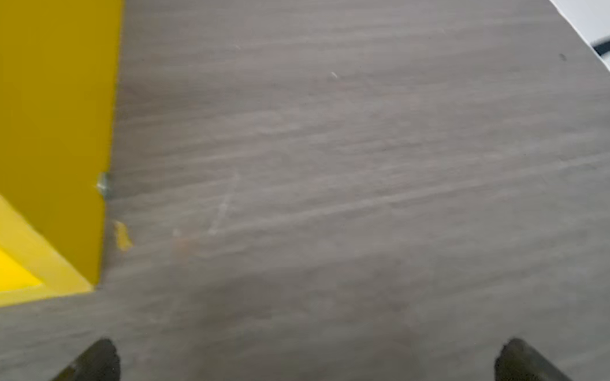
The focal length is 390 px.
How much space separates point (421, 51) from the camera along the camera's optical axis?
8.87 inches

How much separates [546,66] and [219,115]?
0.661ft

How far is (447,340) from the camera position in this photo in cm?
14.9

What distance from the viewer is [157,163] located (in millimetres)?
167

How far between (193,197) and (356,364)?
0.085m

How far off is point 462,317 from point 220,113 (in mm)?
132

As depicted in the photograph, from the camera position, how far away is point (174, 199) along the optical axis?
161mm

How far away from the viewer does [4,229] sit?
9.8cm

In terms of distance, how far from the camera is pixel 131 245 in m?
0.151

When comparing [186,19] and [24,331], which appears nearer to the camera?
[24,331]

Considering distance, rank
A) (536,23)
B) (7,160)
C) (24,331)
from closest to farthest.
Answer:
(7,160) < (24,331) < (536,23)

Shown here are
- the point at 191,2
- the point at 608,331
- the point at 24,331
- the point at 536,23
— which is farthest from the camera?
the point at 536,23

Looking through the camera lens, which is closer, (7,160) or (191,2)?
(7,160)

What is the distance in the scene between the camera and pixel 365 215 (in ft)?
0.554

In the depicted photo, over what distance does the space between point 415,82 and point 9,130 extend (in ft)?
0.603

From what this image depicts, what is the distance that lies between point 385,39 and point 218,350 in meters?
0.179

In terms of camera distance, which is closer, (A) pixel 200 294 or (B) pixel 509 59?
(A) pixel 200 294

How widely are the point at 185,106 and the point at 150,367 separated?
0.339 feet

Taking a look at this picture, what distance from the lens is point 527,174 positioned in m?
0.190

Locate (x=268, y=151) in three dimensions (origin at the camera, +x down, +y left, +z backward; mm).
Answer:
(-18, 17, -178)

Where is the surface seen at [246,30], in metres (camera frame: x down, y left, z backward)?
(-0.087, 0.034, -0.216)

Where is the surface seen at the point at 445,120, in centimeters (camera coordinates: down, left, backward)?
(-3.5, -7.4, -20.1)

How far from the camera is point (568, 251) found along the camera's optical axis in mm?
172
